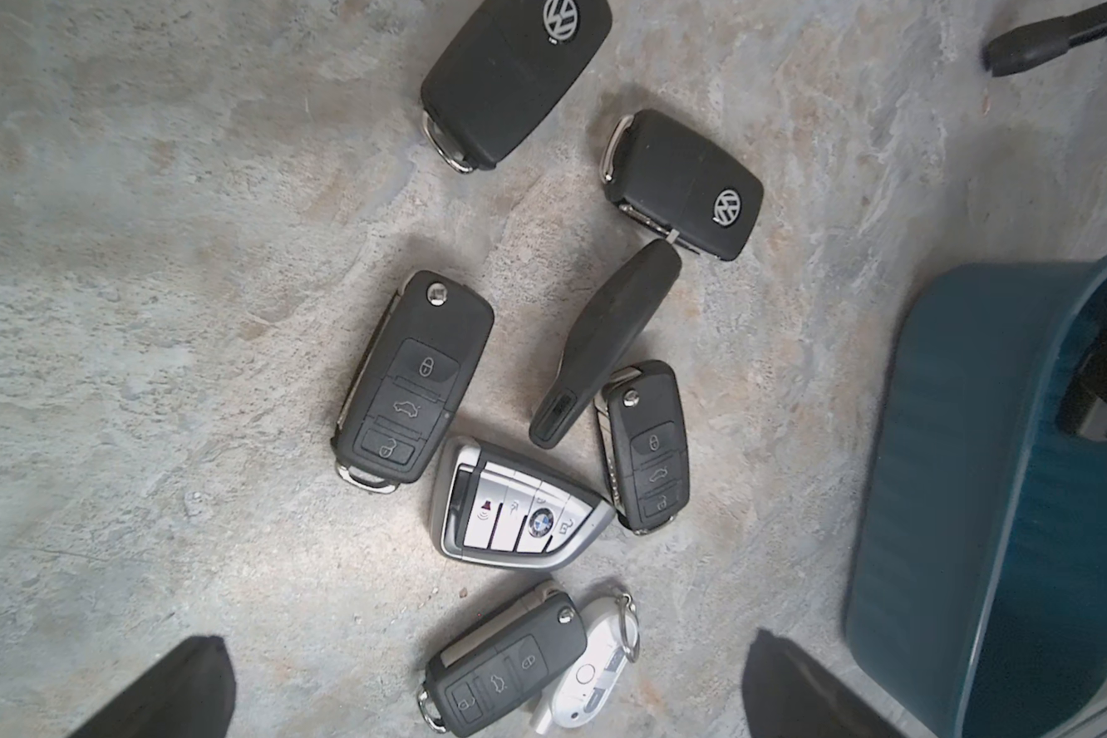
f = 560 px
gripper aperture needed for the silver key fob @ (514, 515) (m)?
0.04 m.
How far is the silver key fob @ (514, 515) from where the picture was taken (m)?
0.20 m.
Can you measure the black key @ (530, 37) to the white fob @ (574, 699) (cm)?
24 cm.
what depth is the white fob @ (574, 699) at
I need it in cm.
23 cm.
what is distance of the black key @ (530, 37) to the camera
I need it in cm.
16 cm.
